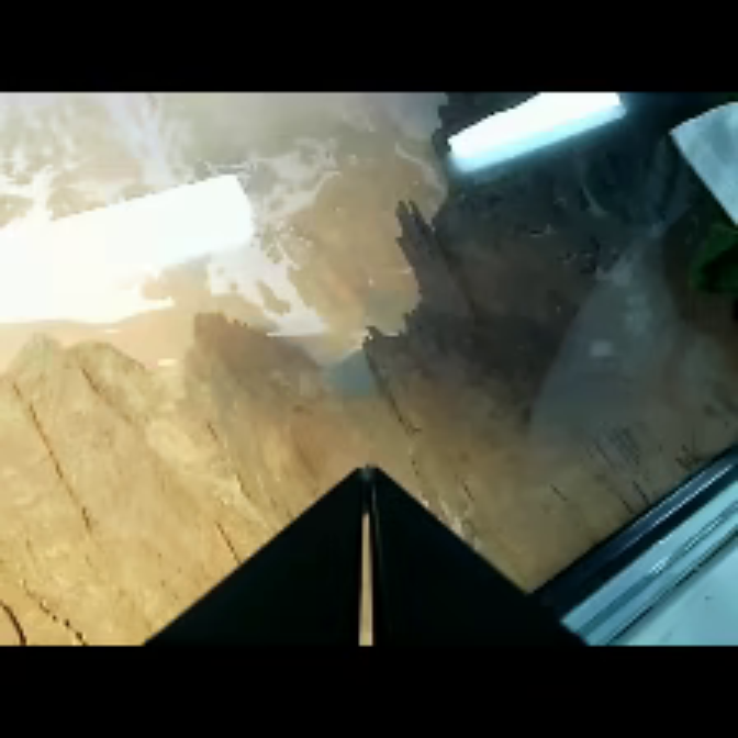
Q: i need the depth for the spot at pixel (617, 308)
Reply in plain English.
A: The spot at pixel (617, 308) has a depth from the camera of 69.0 centimeters.
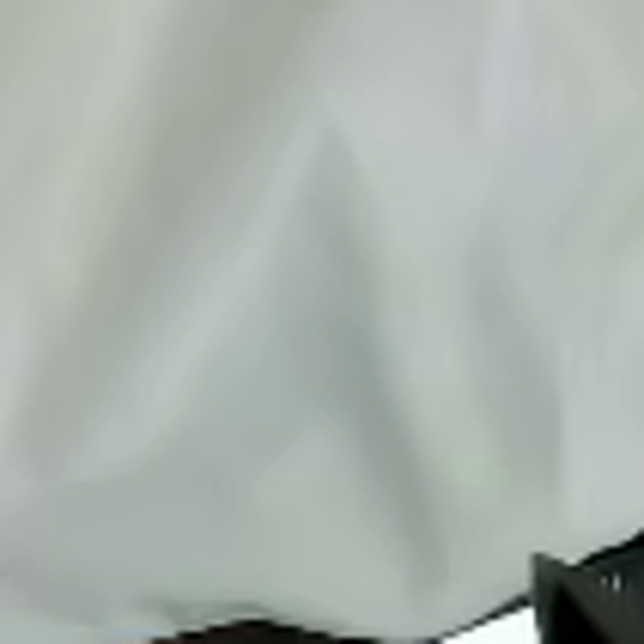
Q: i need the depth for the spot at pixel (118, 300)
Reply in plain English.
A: The spot at pixel (118, 300) has a depth from the camera of 26.3 centimeters.
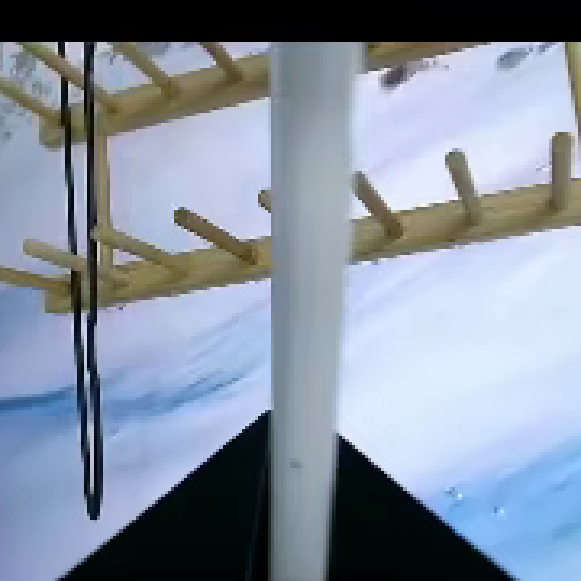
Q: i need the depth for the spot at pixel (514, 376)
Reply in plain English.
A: The spot at pixel (514, 376) has a depth from the camera of 37.2 centimeters.
